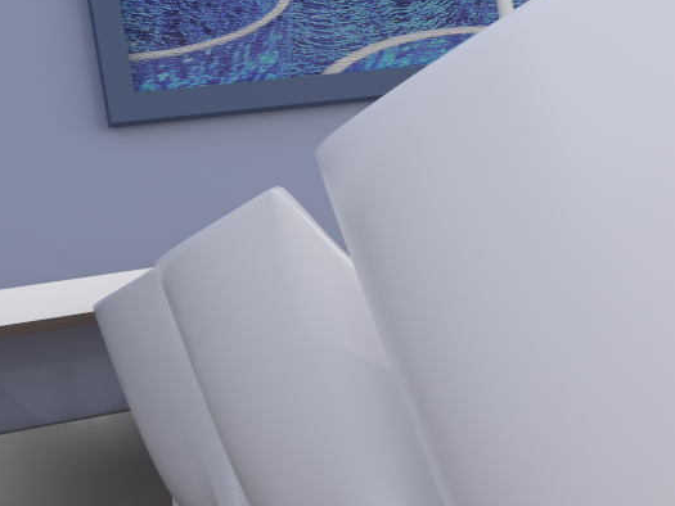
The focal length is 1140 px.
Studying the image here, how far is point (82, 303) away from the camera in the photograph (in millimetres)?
1986

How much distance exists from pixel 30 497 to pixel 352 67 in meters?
1.18

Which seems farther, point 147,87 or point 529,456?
point 147,87

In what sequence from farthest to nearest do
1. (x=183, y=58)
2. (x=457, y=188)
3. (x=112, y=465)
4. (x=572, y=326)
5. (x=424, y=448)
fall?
1. (x=183, y=58)
2. (x=112, y=465)
3. (x=424, y=448)
4. (x=457, y=188)
5. (x=572, y=326)

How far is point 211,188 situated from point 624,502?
2.14m

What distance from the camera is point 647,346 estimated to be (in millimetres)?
444

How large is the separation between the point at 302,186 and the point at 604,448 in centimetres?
217

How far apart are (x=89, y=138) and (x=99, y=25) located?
0.79 ft

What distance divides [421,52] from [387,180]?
2187 mm

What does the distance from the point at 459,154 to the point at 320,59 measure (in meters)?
2.15

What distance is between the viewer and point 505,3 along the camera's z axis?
127cm

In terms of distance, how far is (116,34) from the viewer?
2.46 metres

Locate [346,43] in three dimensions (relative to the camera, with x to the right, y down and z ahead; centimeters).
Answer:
(2, -48, 263)

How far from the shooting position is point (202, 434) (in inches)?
58.4

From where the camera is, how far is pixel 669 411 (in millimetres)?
444

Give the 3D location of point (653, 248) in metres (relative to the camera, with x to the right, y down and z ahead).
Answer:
(0.12, 0.00, 0.43)

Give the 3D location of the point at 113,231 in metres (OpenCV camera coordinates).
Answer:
(-0.49, -0.05, 2.48)

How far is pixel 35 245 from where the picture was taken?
7.95 ft

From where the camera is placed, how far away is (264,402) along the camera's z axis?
1001 millimetres

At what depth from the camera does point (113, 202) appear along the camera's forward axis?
8.15ft

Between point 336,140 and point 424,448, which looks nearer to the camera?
point 336,140

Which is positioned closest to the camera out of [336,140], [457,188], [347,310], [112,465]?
[457,188]

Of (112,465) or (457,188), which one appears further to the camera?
(112,465)
